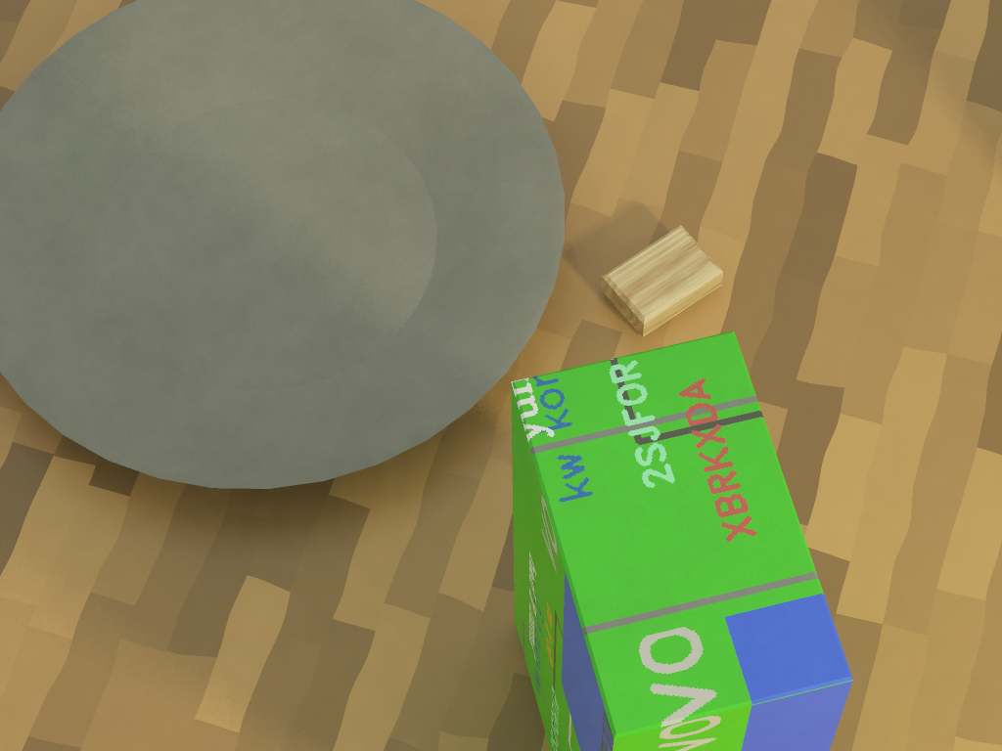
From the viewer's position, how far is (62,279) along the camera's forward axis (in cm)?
81.3

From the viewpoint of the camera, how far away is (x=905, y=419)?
31.27 inches

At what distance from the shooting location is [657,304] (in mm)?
802

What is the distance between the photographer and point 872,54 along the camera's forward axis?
0.86 meters

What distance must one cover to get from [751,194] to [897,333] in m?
0.07

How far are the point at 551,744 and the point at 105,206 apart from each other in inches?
9.79

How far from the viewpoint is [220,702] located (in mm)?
751

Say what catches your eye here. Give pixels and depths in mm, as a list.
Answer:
- box (665, 562): 593 mm

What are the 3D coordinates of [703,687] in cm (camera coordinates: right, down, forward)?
(4.8, 7.5, 57.8)

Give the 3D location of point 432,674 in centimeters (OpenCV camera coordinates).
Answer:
(-2.1, 9.4, 75.5)

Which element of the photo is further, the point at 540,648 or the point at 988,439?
the point at 988,439

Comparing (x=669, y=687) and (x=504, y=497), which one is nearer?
(x=669, y=687)

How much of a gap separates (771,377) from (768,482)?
20.2 centimetres

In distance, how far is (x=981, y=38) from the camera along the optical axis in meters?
0.86

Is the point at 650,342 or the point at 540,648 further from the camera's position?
the point at 650,342

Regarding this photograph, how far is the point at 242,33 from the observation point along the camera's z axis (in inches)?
33.61

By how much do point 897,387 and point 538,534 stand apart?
209mm

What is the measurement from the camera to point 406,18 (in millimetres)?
849
